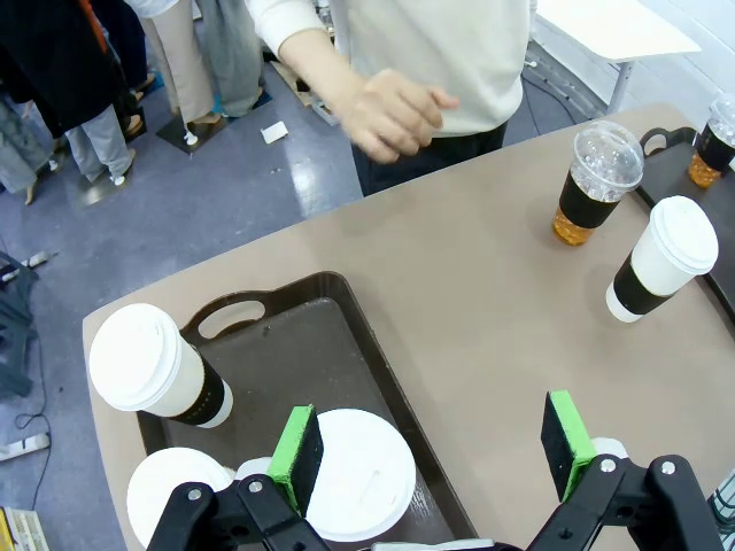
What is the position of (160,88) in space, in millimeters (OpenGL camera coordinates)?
(-1309, 1217, -2211)

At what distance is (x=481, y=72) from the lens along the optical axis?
565 millimetres

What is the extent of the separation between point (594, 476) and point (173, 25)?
1.891 meters

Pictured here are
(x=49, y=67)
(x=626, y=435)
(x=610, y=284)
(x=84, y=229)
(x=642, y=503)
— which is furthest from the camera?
(x=84, y=229)

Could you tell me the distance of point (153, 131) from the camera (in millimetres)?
1990

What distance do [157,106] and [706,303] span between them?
2635 millimetres

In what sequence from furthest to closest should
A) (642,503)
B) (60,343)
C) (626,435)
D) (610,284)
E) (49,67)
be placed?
(60,343) > (49,67) > (610,284) > (626,435) > (642,503)

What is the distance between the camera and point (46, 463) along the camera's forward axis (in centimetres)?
120.4

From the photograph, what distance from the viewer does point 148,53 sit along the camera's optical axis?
232.5cm

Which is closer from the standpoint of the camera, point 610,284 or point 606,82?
point 610,284

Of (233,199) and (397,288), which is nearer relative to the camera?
(397,288)

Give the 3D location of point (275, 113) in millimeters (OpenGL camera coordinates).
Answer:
(-468, 855, -1963)

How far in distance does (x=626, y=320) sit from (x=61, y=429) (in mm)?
1832

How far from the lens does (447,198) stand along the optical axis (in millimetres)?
564

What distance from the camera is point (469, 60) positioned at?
0.541 m

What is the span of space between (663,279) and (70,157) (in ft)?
8.991

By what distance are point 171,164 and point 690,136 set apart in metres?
2.046

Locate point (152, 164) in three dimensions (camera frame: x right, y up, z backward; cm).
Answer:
(-108.8, 59.1, -185.8)

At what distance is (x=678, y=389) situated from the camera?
41.2cm

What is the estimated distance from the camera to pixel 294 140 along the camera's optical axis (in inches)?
72.94

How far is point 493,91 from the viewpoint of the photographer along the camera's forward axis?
0.605m

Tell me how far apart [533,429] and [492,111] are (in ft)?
1.640

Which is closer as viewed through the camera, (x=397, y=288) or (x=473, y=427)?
(x=473, y=427)
